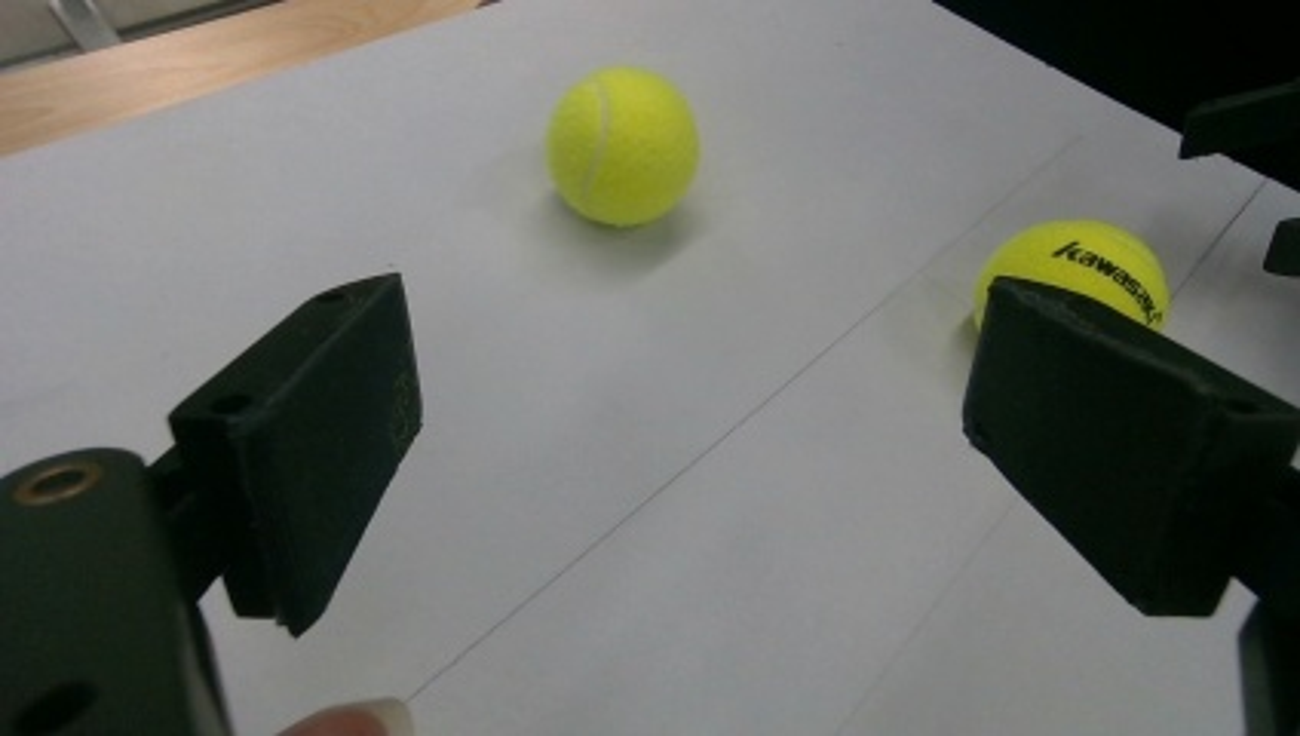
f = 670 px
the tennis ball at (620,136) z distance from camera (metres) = 0.262
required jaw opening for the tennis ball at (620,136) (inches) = 2.5
